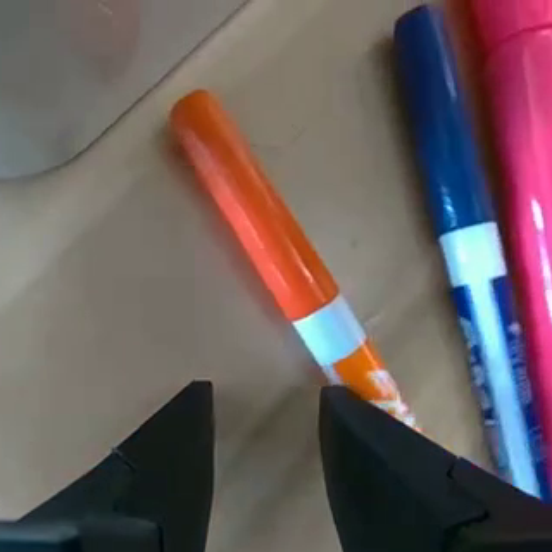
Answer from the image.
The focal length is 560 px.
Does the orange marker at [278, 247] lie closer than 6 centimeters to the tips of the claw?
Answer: yes
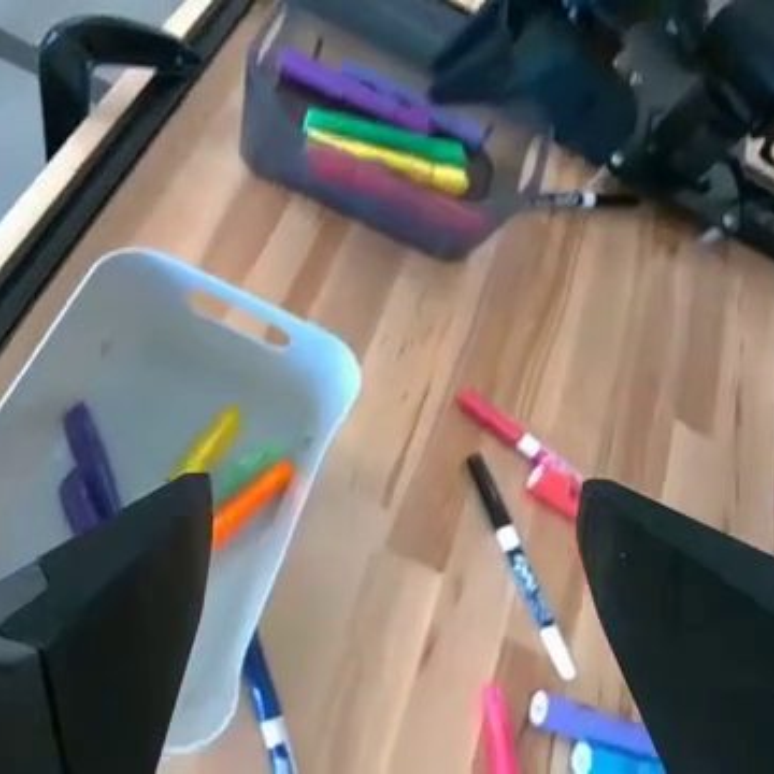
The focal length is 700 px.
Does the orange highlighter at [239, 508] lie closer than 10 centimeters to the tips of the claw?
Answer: no
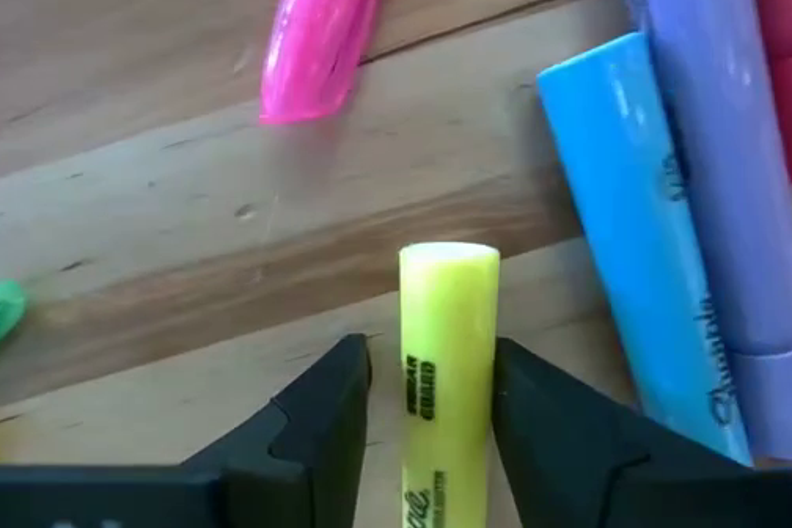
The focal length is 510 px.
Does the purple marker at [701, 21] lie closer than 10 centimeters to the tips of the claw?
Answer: yes
